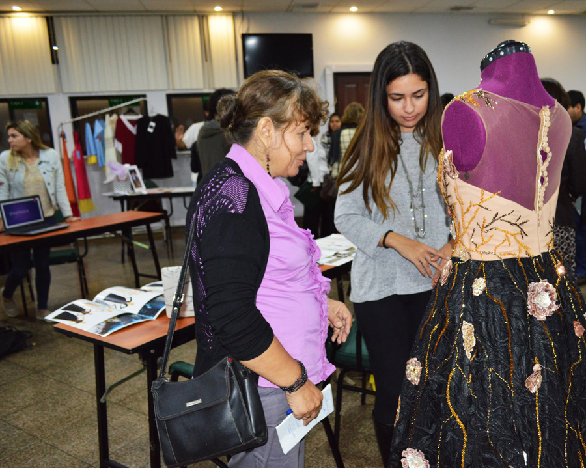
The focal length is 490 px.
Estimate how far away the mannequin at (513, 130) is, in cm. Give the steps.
Edge pixels: (519, 42), (519, 204)
Actual size ≈ 36.5 cm
Size in pixels = 204 - 42 = 162 px
Distance = focal length * actual size / size in pixels = 490 * 36.5 / 162 = 110.4 cm
